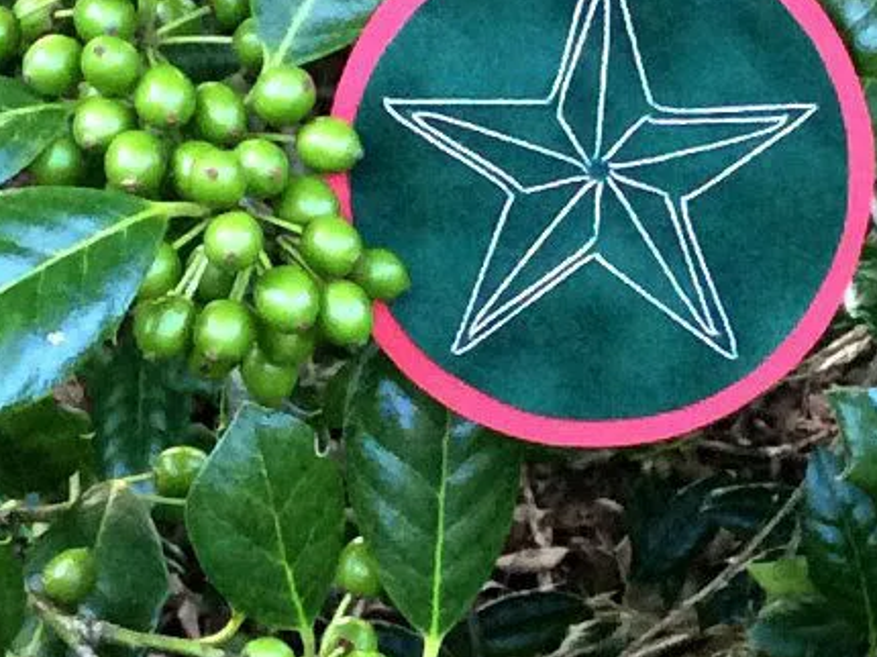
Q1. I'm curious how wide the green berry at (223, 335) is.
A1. 0.8 cm.

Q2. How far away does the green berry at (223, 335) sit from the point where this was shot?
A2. 31.8 cm.

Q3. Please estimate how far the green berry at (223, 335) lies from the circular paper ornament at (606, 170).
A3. 6.2 cm.

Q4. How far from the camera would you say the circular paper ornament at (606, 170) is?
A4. 34.4 cm.

